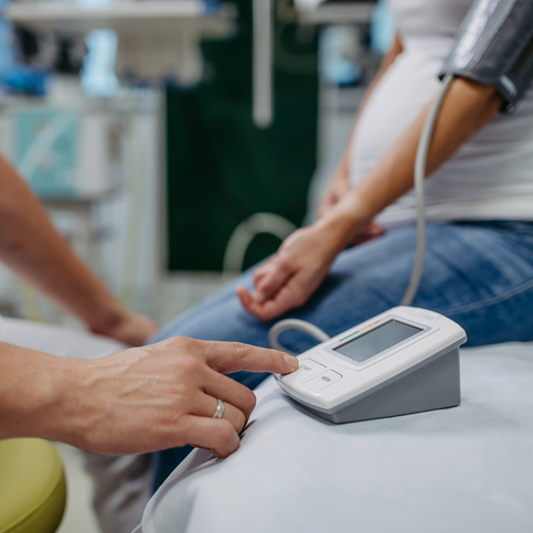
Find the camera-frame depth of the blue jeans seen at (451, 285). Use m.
0.703 meters
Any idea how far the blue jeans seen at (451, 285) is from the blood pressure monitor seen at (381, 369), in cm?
24.5 centimeters
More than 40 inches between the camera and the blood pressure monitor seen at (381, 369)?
no
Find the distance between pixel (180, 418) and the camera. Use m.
0.479 meters
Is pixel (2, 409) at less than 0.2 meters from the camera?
no
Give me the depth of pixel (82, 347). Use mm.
824 millimeters
